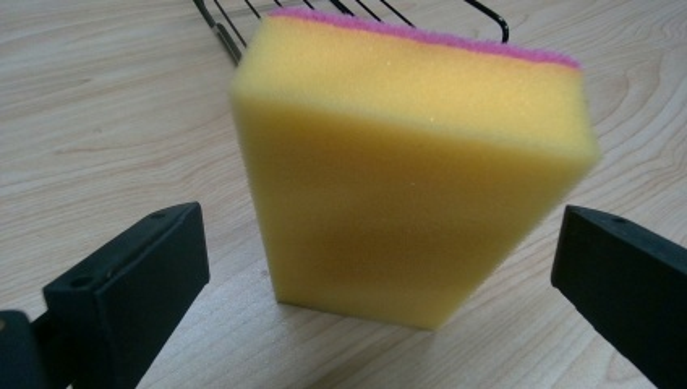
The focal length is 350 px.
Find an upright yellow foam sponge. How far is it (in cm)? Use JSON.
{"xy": [405, 162], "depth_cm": 7.2}
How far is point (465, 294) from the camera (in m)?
0.114
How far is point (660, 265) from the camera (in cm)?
6.4
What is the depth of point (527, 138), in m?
0.065
